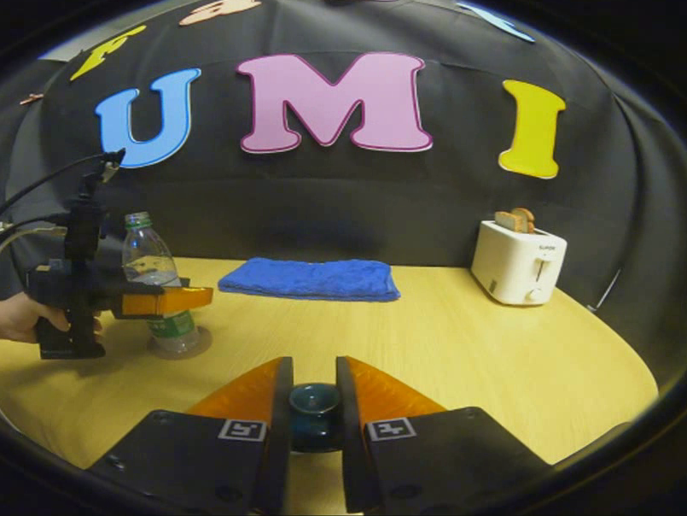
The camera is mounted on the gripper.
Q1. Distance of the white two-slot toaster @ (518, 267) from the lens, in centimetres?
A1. Close to 37.4 centimetres.

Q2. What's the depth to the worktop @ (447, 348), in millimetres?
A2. The depth is 321 millimetres.

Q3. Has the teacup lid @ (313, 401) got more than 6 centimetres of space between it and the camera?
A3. yes

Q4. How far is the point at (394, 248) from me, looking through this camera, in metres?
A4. Approximately 0.583 metres.

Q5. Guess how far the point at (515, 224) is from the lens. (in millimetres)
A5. It's about 404 millimetres away.

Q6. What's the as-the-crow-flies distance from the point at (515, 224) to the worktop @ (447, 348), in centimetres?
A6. It comes to 29.9 centimetres.

